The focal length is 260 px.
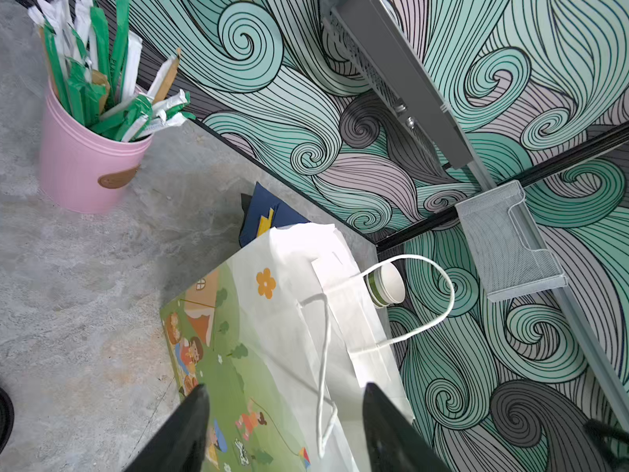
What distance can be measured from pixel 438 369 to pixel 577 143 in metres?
0.659

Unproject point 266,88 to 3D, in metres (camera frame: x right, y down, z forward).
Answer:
(-0.110, -0.305, 0.586)

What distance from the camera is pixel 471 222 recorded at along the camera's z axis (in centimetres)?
79.8

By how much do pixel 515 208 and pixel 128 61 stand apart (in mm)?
862

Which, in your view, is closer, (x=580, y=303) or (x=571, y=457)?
(x=571, y=457)

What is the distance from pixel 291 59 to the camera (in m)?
0.550

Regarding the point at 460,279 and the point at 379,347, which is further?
the point at 460,279

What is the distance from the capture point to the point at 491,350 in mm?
741

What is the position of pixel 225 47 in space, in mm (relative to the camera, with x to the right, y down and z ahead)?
(-179, -348, 516)

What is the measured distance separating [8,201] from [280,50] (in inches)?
19.59

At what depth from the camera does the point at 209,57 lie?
20.71 inches

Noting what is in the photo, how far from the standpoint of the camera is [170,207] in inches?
17.76

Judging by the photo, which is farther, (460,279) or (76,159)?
(460,279)

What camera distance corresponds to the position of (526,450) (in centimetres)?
63.4

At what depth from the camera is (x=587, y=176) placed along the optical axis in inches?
29.38

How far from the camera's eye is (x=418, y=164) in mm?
789

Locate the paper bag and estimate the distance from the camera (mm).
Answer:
(273, 327), 228 mm

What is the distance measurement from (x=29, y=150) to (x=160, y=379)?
1.137 feet
